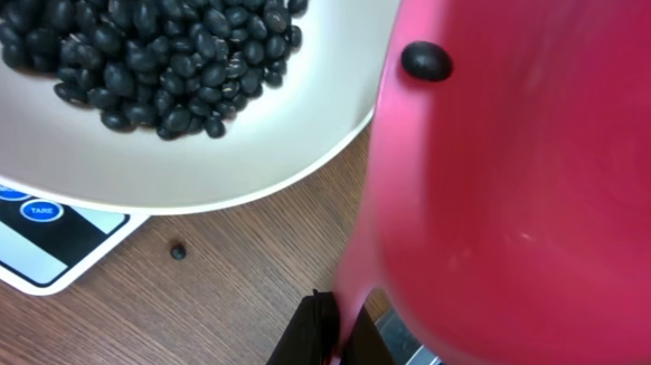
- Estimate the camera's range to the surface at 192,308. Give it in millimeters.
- The surface at 192,308 sits about 230 millimeters away.
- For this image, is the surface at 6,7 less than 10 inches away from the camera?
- Yes
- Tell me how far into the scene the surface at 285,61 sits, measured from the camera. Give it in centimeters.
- 17.4 centimeters from the camera.
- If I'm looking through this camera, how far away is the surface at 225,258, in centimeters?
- Roughly 23.1 centimeters.
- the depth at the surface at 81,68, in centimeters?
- The camera is 13.9 centimeters from the surface at 81,68.
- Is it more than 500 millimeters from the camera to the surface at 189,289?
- No
